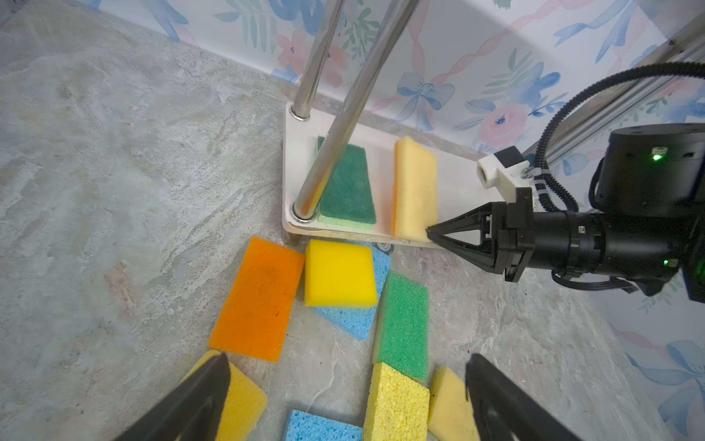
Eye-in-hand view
Width of the orange sponge at (253, 320) please. (Unit: m) Reply in plain English. Edge to edge, the orange sponge at (253, 320) spans 0.07 m.
How much is the distance from the pitted yellow sponge at (397, 401) to the dark green sponge at (346, 198), in m? Reply in plain English. The dark green sponge at (346, 198) lies at a distance from the pitted yellow sponge at (397, 401) of about 0.22 m.
What's the range from the camera to the chrome leg at (397, 15), in m? Reply in plain English. Seen from the camera, the chrome leg at (397, 15) lies at a depth of 0.13 m.
